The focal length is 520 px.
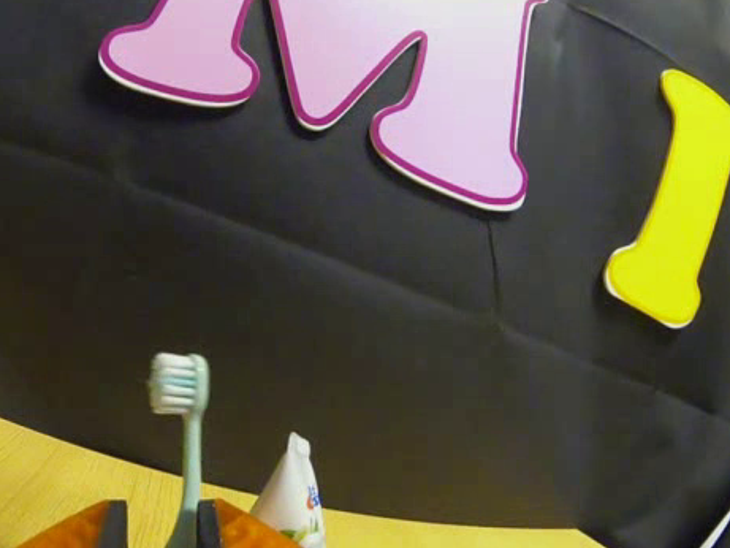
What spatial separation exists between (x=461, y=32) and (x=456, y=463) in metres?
0.43

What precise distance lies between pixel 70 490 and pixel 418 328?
0.31 metres

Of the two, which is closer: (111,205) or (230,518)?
(230,518)

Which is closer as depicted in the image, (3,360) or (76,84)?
(76,84)

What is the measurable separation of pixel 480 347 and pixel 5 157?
1.387 feet

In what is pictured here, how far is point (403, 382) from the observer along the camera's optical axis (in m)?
0.42

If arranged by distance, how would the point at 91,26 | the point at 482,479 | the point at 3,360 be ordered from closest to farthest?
the point at 91,26, the point at 3,360, the point at 482,479

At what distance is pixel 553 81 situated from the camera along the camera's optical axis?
1.431 feet

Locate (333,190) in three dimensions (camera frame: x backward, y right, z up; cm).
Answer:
(-36.9, -2.1, 6.9)

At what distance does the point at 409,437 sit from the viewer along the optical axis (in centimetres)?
43.7

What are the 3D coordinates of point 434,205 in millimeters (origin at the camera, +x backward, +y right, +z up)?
(-396, 57, 60)

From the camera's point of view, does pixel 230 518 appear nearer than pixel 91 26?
Yes

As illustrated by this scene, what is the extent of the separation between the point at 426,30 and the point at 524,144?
135mm

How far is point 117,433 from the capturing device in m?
0.38

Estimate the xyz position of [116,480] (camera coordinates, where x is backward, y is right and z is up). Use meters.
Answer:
(-0.355, -0.194, -0.202)

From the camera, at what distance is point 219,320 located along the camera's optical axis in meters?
0.37

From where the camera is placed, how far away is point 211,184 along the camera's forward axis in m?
0.34

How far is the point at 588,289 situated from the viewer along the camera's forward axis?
0.47 meters

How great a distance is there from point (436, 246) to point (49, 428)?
37.7 centimetres

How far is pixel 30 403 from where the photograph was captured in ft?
1.16

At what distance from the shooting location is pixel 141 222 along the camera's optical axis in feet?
1.10

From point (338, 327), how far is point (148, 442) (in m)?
0.20

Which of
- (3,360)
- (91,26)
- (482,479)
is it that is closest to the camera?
(91,26)
